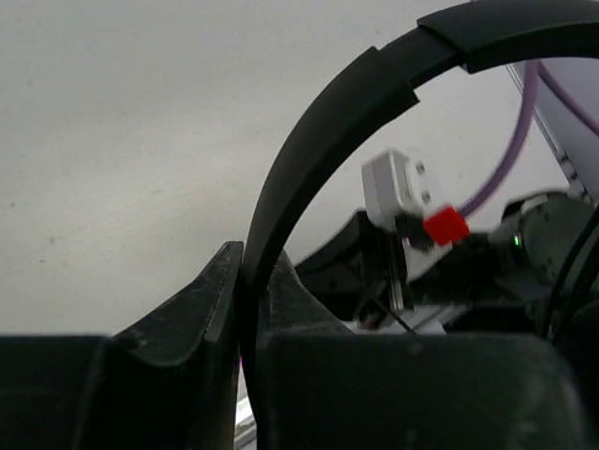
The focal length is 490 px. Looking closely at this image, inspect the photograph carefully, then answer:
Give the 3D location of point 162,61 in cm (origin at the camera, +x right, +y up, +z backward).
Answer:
(-14.2, 16.9, -49.4)

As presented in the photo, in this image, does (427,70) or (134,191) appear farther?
(134,191)

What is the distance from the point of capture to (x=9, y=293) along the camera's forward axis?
1.294ft

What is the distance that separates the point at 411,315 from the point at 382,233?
66 millimetres

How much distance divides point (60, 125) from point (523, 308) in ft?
1.340

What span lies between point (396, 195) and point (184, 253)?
24.3 centimetres

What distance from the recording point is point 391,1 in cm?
65.1

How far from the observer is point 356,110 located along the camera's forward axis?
89mm

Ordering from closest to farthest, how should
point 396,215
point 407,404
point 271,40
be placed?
point 407,404, point 396,215, point 271,40

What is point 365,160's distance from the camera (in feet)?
1.894

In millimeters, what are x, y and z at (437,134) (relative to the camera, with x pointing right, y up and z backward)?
(177, 117, -635)

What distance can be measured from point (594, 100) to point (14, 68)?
28.98 inches

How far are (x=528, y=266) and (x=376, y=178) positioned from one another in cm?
10.2

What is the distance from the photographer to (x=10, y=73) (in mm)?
427

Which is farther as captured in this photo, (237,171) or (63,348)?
(237,171)

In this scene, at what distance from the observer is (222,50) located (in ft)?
1.729

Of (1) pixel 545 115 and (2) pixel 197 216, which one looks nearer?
(2) pixel 197 216

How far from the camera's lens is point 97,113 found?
0.455m

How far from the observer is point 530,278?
29.5 centimetres

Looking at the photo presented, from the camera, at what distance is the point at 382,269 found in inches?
13.17

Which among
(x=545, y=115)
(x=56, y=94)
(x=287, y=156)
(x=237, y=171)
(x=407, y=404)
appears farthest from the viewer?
(x=545, y=115)

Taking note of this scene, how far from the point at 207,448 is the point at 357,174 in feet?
1.684

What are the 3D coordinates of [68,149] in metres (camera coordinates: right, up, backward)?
(-0.213, 0.070, -0.436)
